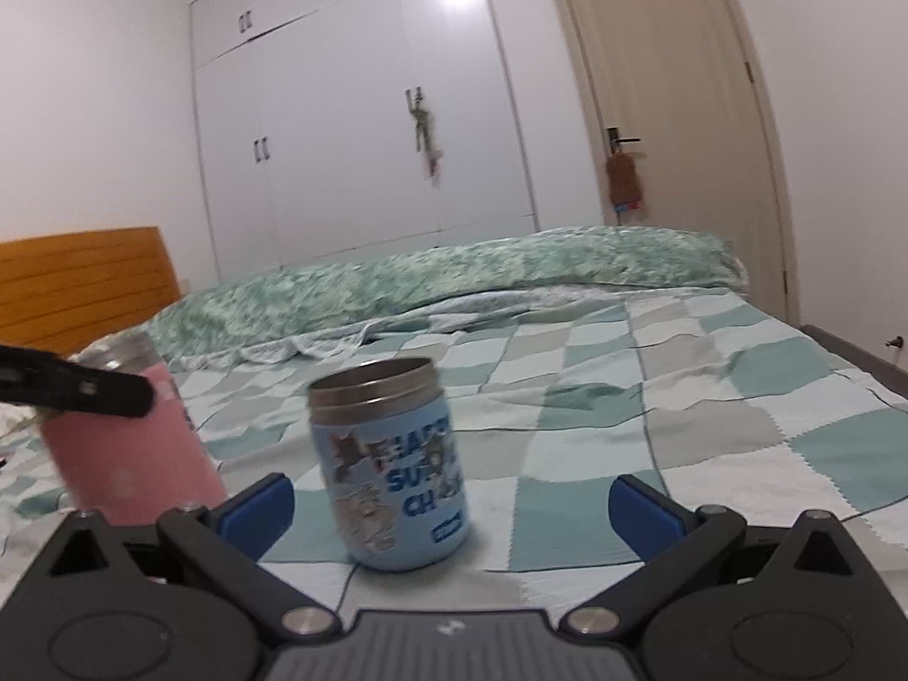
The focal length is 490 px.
(1) Do you know how wide the blue printed cup seen at 396,474 is? [centimeters] Use a full sentence.
Solution: In reality, the blue printed cup seen at 396,474 is 7.6 cm wide.
(2) Which is closer to where the photo was taken from, the wooden headboard seen at 53,278 or the blue printed cup seen at 396,474? Use a full sentence.
Solution: Between the wooden headboard seen at 53,278 and the blue printed cup seen at 396,474, the one more in the foreground is the blue printed cup.
